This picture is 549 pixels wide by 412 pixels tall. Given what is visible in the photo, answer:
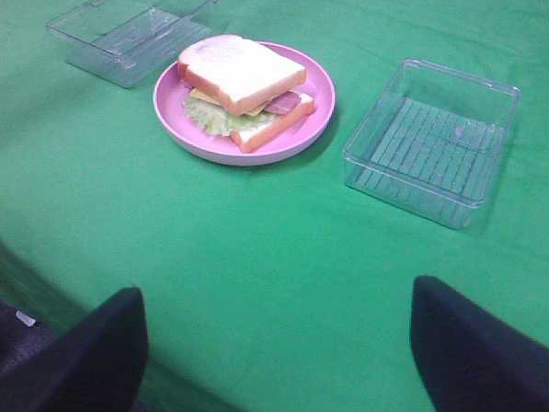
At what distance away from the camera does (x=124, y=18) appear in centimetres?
66.5

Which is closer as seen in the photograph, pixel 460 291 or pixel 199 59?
pixel 460 291

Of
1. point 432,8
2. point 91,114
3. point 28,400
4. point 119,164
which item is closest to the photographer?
point 28,400

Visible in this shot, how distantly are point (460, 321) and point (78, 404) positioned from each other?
73mm

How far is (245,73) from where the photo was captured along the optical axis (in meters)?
0.50

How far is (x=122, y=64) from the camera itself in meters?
0.59

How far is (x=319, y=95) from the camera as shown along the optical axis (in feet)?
1.79

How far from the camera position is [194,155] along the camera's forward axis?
1.622 ft

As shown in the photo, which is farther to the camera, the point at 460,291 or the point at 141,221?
the point at 141,221

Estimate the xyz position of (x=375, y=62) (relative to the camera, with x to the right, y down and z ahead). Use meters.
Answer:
(0.136, -0.193, 0.615)

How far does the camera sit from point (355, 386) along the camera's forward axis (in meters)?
0.34

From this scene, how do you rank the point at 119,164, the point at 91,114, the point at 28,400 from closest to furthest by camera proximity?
the point at 28,400
the point at 119,164
the point at 91,114

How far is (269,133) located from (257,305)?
20.0 centimetres

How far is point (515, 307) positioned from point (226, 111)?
0.34 metres

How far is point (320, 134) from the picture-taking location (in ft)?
1.63

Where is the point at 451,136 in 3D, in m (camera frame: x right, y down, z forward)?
(0.200, -0.078, 0.520)

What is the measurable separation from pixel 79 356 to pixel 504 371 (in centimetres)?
7.4

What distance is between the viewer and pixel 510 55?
63.0 centimetres

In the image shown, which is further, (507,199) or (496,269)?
(507,199)

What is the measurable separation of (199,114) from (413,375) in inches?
13.16

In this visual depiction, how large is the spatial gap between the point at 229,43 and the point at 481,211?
33.4 centimetres

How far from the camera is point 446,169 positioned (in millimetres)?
486

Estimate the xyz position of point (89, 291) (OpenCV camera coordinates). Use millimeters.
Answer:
(-157, 73, 395)
